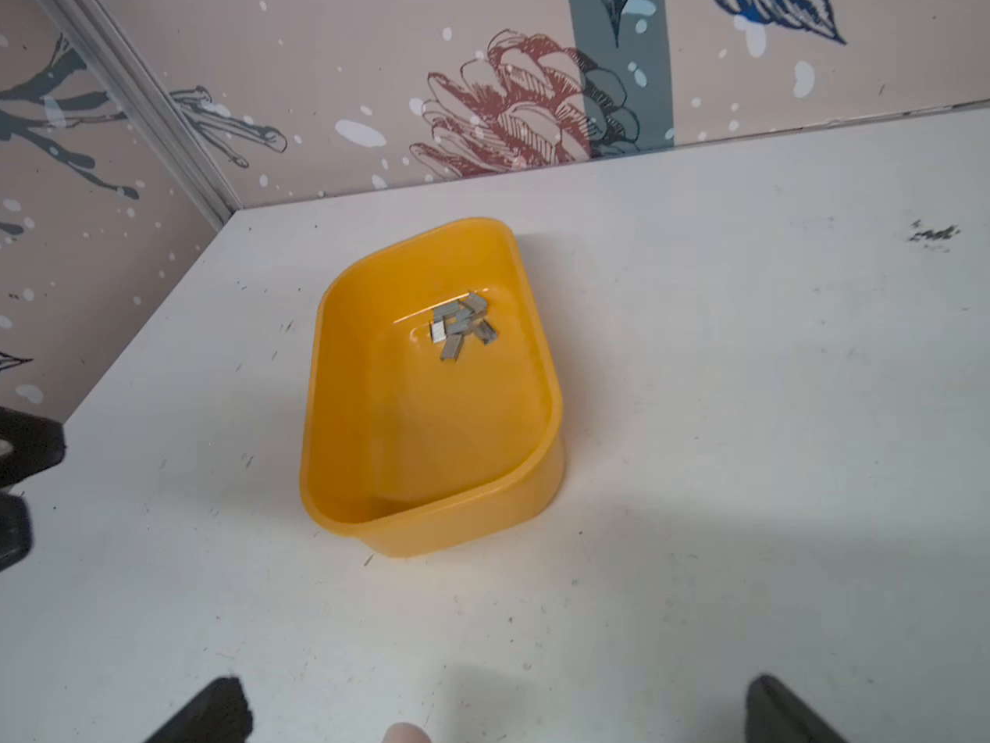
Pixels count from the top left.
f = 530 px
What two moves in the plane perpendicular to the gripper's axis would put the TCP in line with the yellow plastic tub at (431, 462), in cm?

The gripper should go 4.1 centimeters to the left and 11.8 centimeters down.

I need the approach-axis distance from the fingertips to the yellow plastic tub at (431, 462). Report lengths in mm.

Something like 256 millimeters.

